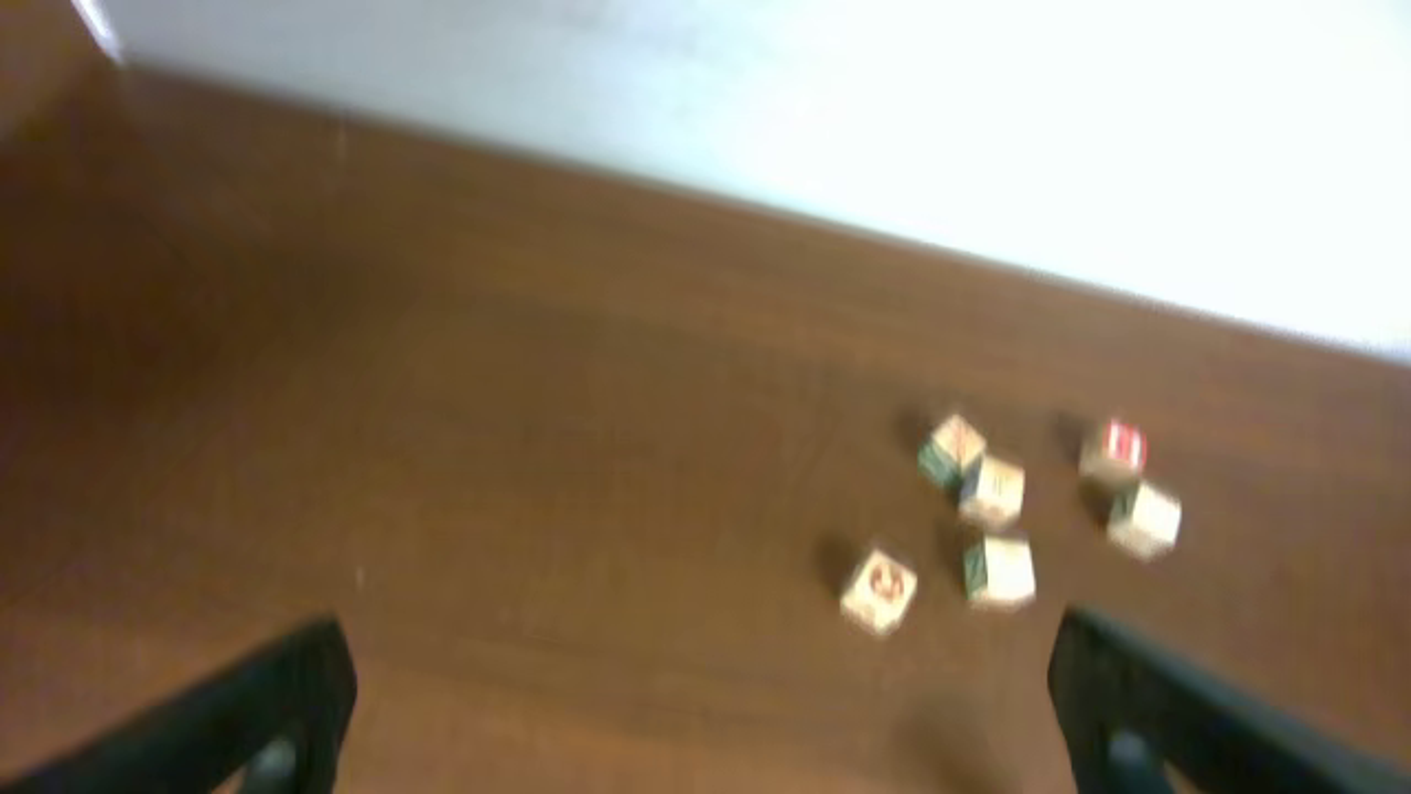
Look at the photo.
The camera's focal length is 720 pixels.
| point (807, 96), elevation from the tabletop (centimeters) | 10.2 |
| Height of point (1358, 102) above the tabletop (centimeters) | 19.7 |
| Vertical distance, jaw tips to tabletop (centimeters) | 31.9 |
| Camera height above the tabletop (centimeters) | 41.6 |
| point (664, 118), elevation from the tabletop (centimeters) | 5.3 |
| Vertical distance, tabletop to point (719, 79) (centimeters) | 9.8 |
